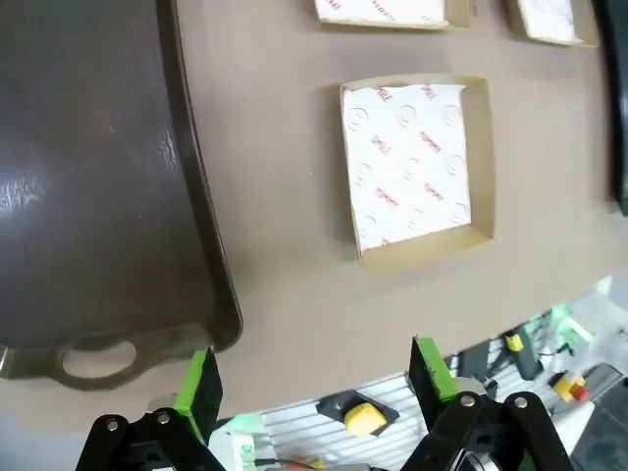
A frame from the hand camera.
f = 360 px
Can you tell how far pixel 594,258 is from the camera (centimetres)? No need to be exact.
The camera is 39 cm from pixel 594,258.
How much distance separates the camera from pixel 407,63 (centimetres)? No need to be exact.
About 26 cm from the camera.
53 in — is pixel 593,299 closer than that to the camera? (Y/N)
Y
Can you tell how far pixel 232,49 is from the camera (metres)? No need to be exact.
0.23 m or so.
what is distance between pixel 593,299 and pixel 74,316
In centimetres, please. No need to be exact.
It's about 89 cm.
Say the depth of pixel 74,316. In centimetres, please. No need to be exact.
The depth is 26 cm.
